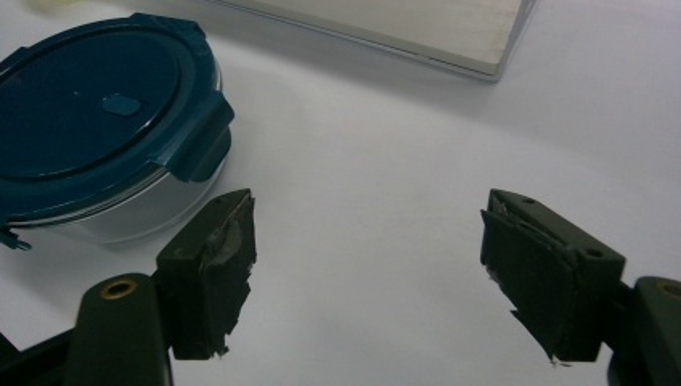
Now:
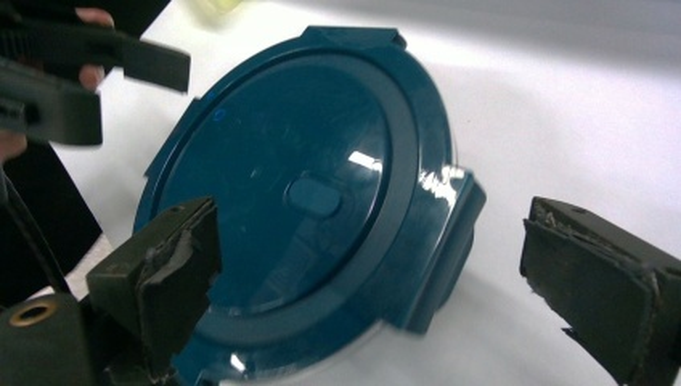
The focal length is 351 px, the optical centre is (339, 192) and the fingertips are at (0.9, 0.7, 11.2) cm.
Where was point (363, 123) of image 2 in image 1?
[164, 68]
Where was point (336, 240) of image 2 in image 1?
[134, 128]
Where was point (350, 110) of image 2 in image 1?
[156, 60]
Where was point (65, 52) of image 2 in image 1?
out of view
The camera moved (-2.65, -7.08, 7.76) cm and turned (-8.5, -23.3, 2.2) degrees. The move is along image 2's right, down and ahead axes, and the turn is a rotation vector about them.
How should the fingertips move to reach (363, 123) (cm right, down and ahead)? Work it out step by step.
In image 1: (164, 68)
Lens distortion: small
With the camera's turn undone = (164, 68) rotated by (8.5, 23.3, -2.2) degrees = (309, 27)
Parallax in y = 27 − 123 = -96 px
Pixels from centre = 27 − 192 = -165 px
Depth = (focal length × move down − pixels from centre × move ahead) ÷ parallax = (351 × (-7.08) − (-165) × 7.76) ÷ (-96) = (-2485.08 − (-1280.4)) ÷ (-96) = -1204.68 ÷ (-96) = 12.5 cm
Right of the camera = (x − centre x) × depth ÷ focal length = (363 − 339) × 12.5 ÷ 351 = 0.9 cm
Down from the camera = (y − centre y) × depth ÷ focal length = (123 − 192) × 12.5 ÷ 351 = -2.5 cm
From the fingertips = (right, down, depth) − fingertips = (0.9, -2.5, 12.5) − (0.9, 0.7, 11.2) = (0.0, -3.2, 1.3) cm
Would the fingertips close on that exact spot? no
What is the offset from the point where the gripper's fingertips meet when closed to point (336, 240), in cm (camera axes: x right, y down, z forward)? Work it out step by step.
In image 1: (134, 128)
Lens distortion: small
With the camera's turn undone = (134, 128) rotated by (8.5, 23.3, -2.2) degrees = (290, 89)
Parallax in y = 89 − 240 = -151 px
Pixels from centre = 89 − 192 = -103 px
Depth = (focal length × move down − pixels from centre × move ahead) ÷ parallax = (351 × (-7.08) − (-103) × 7.76) ÷ (-151) = (-2485.08 − (-799.28)) ÷ (-151) = -1685.8 ÷ (-151) = 11.2 cm
Right of the camera = (x − centre x) × depth ÷ focal length = (336 − 339) × 11.2 ÷ 351 = -0.1 cm
Down from the camera = (y − centre y) × depth ÷ focal length = (240 − 192) × 11.2 ÷ 351 = 1.5 cm
From the fingertips = (right, down, depth) − fingertips = (-0.1, 1.5, 11.2) − (0.9, 0.7, 11.2) = (-1.0, 0.8, 0.0) cm
Would the fingertips close on that exact spot? yes
